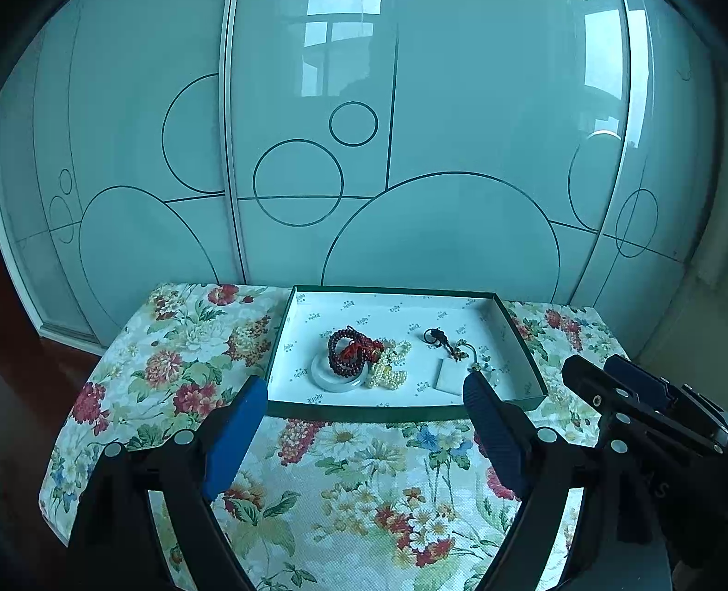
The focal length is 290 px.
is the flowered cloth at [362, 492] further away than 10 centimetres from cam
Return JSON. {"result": true}
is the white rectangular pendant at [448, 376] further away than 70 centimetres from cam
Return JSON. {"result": false}
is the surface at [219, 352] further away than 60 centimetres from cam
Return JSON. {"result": false}
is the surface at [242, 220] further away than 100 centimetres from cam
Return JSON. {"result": false}
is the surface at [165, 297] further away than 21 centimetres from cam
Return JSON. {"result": true}
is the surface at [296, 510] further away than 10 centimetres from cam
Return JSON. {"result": true}
